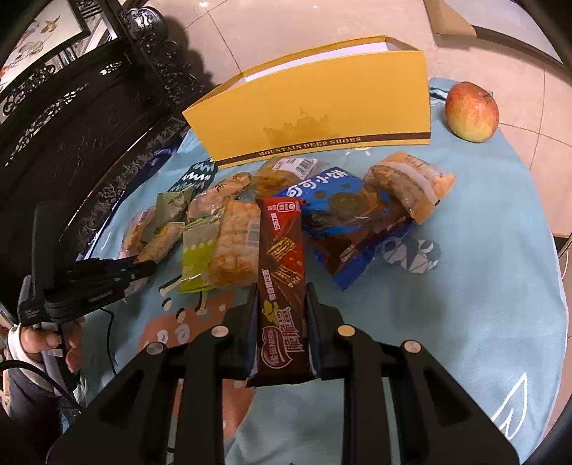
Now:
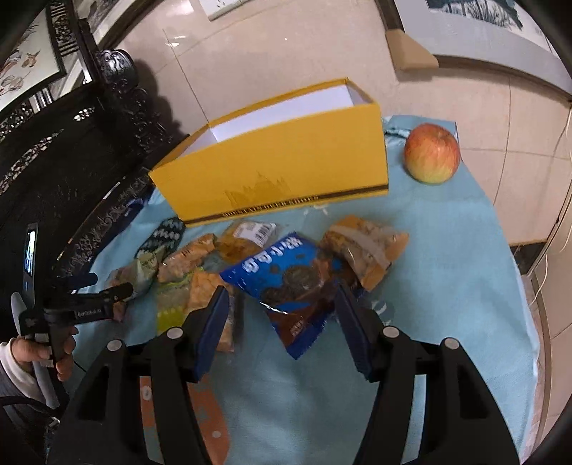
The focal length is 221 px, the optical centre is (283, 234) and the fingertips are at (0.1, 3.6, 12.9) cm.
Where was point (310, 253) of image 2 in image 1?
[357, 183]
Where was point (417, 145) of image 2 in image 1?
[459, 98]
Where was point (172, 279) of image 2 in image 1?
[202, 215]
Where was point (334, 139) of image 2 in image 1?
[380, 79]
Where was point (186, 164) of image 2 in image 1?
[223, 99]
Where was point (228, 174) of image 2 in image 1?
[269, 109]
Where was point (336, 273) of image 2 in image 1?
[384, 204]
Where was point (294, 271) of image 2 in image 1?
[341, 198]
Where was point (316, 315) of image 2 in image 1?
[365, 244]
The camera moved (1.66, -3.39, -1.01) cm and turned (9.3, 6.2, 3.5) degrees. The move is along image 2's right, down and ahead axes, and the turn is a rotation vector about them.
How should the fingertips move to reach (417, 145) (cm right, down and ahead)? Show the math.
Same point in image 1: (459, 98)
Lens distortion: too large to triangulate
Depth: about 21.2 cm
Right of the camera: about 15.9 cm
Down from the camera: about -10.6 cm
From the fingertips = (right, down, depth) - fingertips = (15.9, -10.6, 21.2) - (0.1, 3.6, 12.9) = (15.8, -14.2, 8.3) cm
Between the fingers? no
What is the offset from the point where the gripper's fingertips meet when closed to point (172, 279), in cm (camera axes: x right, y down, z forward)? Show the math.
Same point in image 1: (202, 215)
Lens distortion: too large to triangulate
Depth: about 25.9 cm
Right of the camera: about -14.5 cm
Down from the camera: about 5.9 cm
From the fingertips = (right, down, depth) - fingertips = (-14.5, 5.9, 25.9) - (0.1, 3.6, 12.9) = (-14.6, 2.3, 13.0) cm
Between the fingers? no
